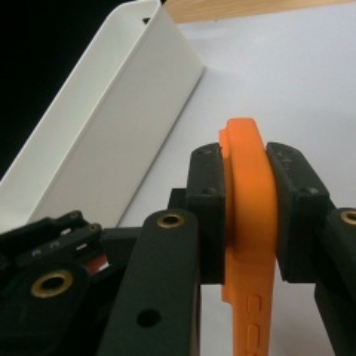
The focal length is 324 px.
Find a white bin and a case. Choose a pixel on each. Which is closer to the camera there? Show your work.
White bin: at (100, 134), depth ≈ 30.9 cm
Case: at (248, 148), depth ≈ 10.1 cm
Comparison: 10.1 < 30.9
Answer: case
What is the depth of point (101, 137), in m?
0.31
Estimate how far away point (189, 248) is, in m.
0.07
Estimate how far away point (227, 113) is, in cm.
34.2
